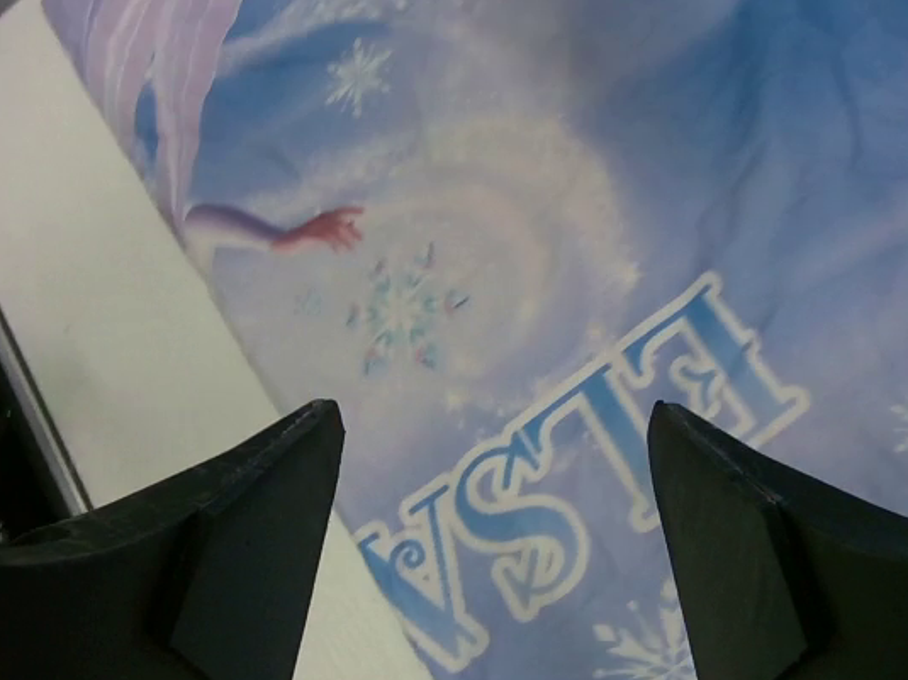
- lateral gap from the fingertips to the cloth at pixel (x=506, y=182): right 0.6cm
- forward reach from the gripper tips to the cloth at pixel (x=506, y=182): 19.2cm
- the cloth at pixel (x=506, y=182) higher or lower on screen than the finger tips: higher
